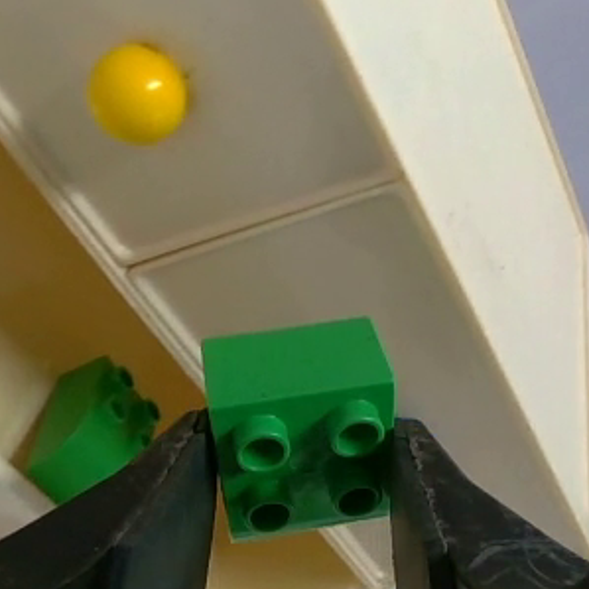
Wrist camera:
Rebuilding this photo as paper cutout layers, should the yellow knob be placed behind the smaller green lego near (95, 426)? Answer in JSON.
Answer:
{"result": "no"}
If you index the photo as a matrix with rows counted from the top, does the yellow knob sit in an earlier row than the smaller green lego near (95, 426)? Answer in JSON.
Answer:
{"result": "yes"}
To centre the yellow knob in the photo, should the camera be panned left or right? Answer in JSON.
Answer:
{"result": "left"}
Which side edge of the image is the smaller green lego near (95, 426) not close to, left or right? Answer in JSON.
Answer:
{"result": "right"}
